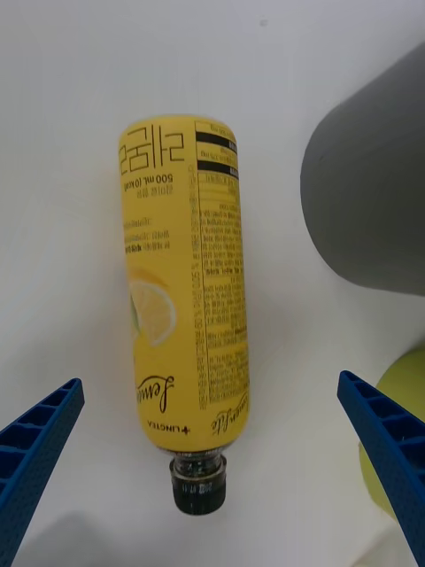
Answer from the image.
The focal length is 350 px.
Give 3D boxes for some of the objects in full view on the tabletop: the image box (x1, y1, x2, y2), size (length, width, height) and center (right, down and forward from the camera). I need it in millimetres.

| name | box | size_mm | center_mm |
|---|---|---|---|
| yellow bottle | [119, 116, 249, 515] | [198, 56, 64] | [-19, 22, 191] |

